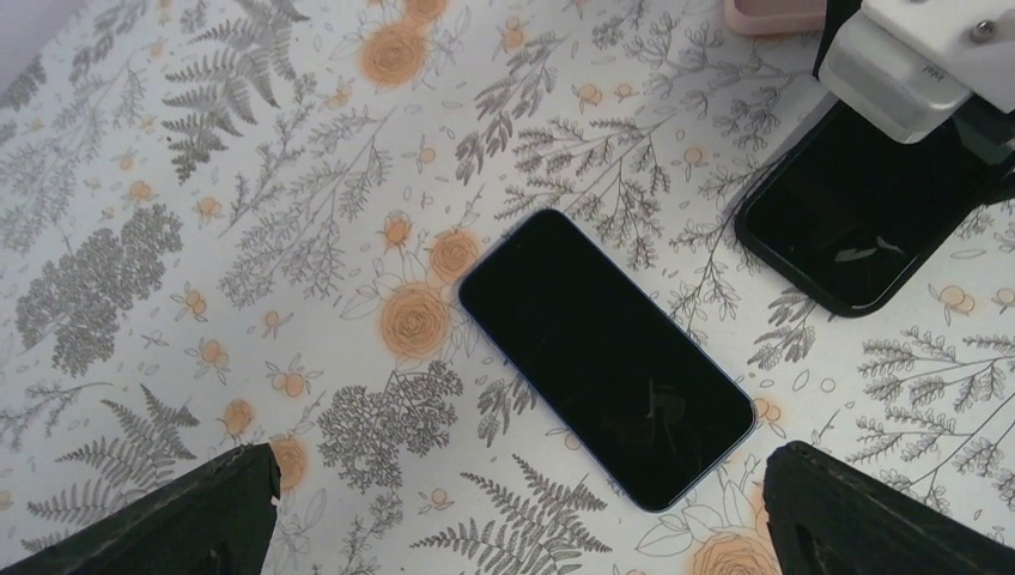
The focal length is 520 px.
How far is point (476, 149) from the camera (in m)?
0.30
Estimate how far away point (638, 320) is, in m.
0.25
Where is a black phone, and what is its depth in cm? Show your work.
Position in the image: (654, 407)
Edge pixels: (503, 240), (710, 470)
Size in the image = sqrt((710 - 503)**2 + (470 - 240)**2) = 309 px
True size ~ 14.7 cm
Distance from the camera = focal length * true size / size in the image = 520 * 14.7 / 309 = 24.7 cm
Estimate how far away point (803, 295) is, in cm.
24.5
